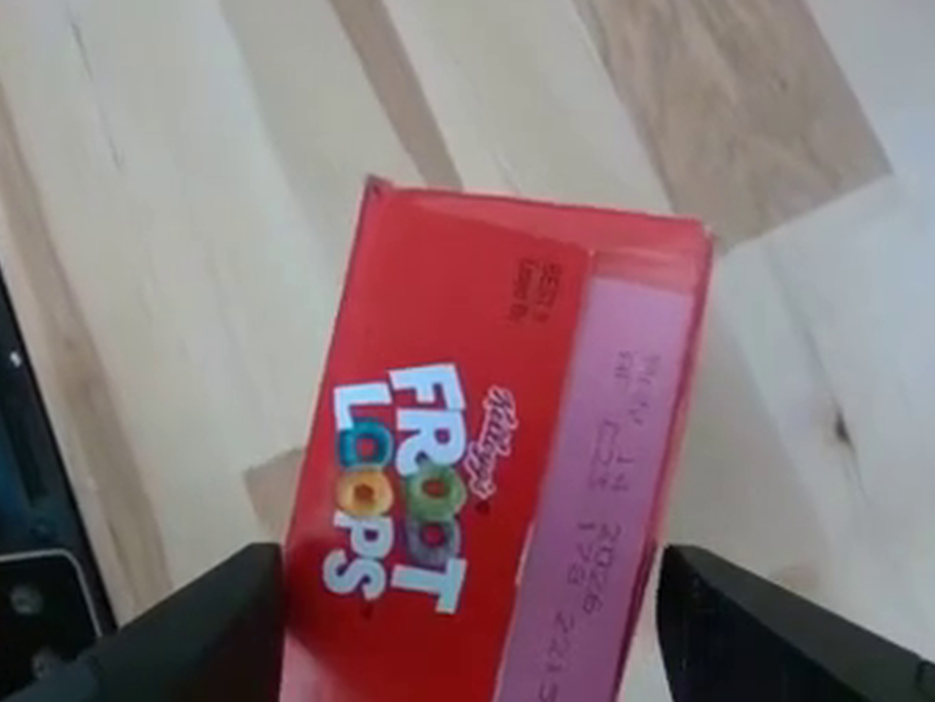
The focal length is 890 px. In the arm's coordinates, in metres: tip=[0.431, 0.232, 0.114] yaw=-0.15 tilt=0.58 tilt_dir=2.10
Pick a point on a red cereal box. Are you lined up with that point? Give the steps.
Red cereal box: pixel (503, 398)
Where the gripper would land: (480, 586)
Offset right in the picture ≈ 0.005 m
Offset up in the picture ≈ 0.022 m
Picture right, in the arm's axes = (cos(yaw), sin(yaw)) = (cos(-0.15), sin(-0.15)) = (0.989, -0.149)
Picture up, in the arm's axes = (-sin(yaw), cos(yaw)) = (0.149, 0.989)
Move = offset right × picture right + offset up × picture up = 0.005 × (0.989, -0.149) + 0.022 × (0.149, 0.989) = (0.008, 0.021) m
Goal = tip + move = (0.431, 0.232) + (0.008, 0.021) = (0.439, 0.253) m
Length of the move = √(0.008² + 0.021²) = 0.022 m
Lined up (within 0.02 m)? 0.022 ≥ 0.02, so no
